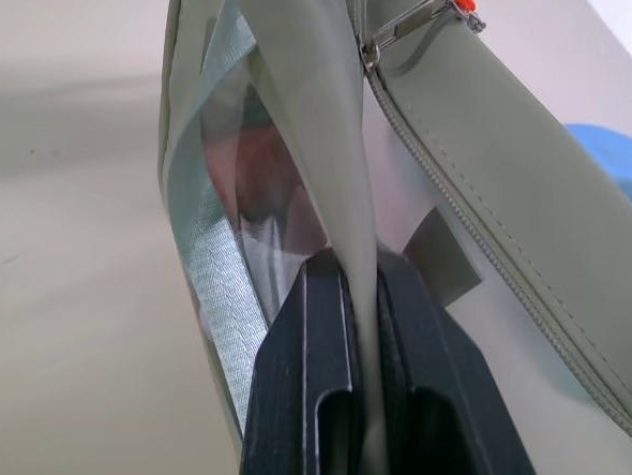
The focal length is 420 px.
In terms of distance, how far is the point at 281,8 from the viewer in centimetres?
7.6

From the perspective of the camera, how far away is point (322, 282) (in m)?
0.070

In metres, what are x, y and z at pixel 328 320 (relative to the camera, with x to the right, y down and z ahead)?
(0.002, 0.012, 0.064)

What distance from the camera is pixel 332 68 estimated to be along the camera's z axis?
3.03 inches

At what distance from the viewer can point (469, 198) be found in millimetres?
94

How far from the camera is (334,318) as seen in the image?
0.064m

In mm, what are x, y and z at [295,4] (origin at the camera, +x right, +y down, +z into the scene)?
(-4, -42, 75)

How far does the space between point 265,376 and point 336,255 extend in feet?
0.082

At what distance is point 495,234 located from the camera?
9.0 centimetres

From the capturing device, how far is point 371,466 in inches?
2.58

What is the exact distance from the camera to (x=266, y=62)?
83 mm

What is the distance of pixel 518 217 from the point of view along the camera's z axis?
0.299 feet

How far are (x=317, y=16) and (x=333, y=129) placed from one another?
0.069ft

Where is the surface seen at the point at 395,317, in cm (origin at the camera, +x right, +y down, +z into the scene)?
(1.2, 1.2, 6.4)
